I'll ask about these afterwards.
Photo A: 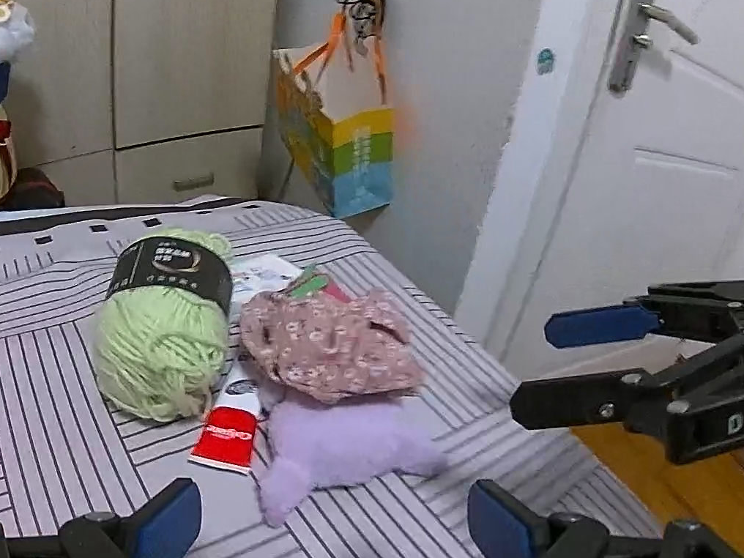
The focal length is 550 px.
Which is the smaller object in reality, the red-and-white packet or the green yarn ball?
The red-and-white packet.
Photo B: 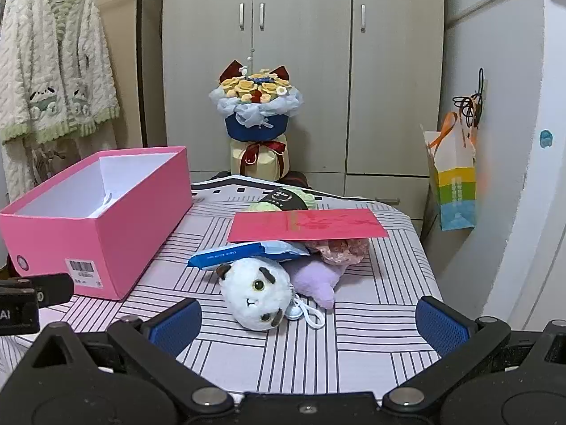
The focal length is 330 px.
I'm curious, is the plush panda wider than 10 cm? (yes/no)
No.
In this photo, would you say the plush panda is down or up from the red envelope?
Down.
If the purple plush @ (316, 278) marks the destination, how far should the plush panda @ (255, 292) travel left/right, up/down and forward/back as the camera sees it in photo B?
Right: 5.8 cm / up: 0.3 cm / forward: 6.5 cm.
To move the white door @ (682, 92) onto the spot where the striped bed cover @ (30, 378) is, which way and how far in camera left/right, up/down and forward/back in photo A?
Left: 77.4 cm / down: 45.6 cm / back: 38.3 cm.
